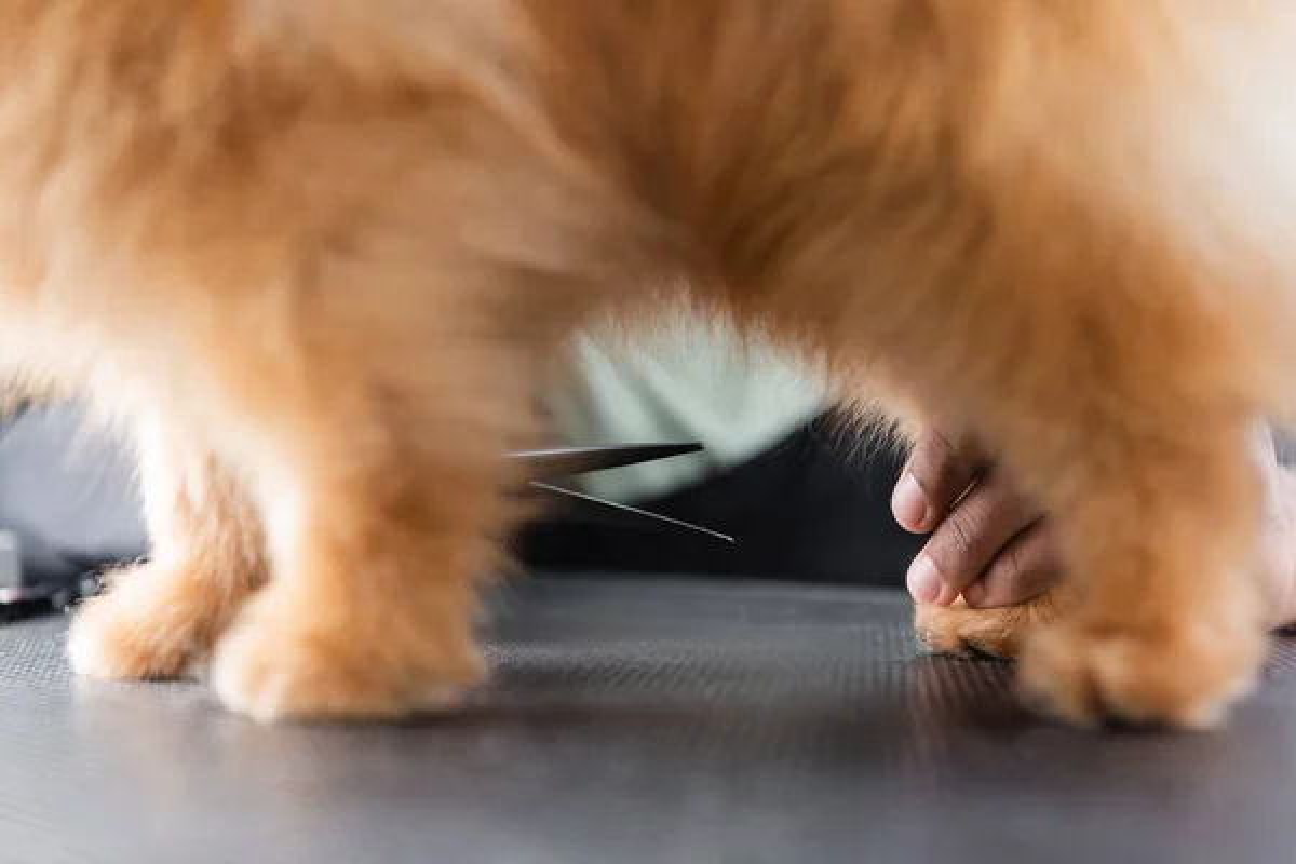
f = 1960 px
**Question:** How far into the scene is the scissor blade at x=625, y=510, counting from the camera?
**Answer:** Approximately 22.0 in.

**Question:** Which is closer to the camera if you compare the spot at pixel x=1113, y=729 and the spot at pixel x=852, y=508?
**Answer:** The spot at pixel x=1113, y=729 is closer.

**Question:** Give me the range from the camera to the spot at pixel x=1096, y=93.
**Answer:** Around 14.7 in.

